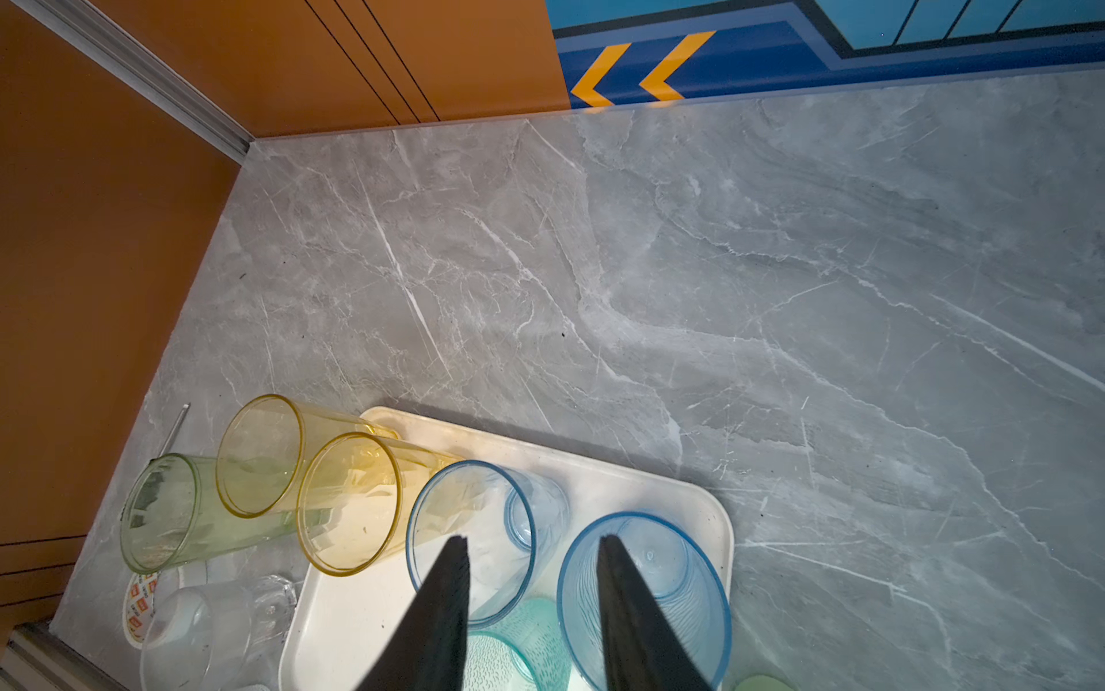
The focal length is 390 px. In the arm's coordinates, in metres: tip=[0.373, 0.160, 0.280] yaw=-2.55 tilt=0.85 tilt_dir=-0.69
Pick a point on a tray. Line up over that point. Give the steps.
Tray: pixel (351, 610)
Spot straight below the gripper: (631, 500)
Error right in the picture ≈ -0.277 m
Error up in the picture ≈ -0.096 m
Picture right, in the arm's axes = (cos(yaw), sin(yaw)) = (cos(-2.55), sin(-2.55)) = (-0.830, -0.558)
Picture up, in the arm's axes = (-sin(yaw), cos(yaw)) = (0.558, -0.830)
Move = error right · picture right + error up · picture up = -0.277 · (-0.830, -0.558) + (-0.096) · (0.558, -0.830) = (0.176, 0.234) m
Goal = tip + move = (0.373, 0.160) + (0.176, 0.234) = (0.549, 0.394) m
Distance to move = √(0.176² + 0.234²) = 0.293 m
Lined up before moving (within 0.02 m)? 0.293 ≥ 0.02, so no
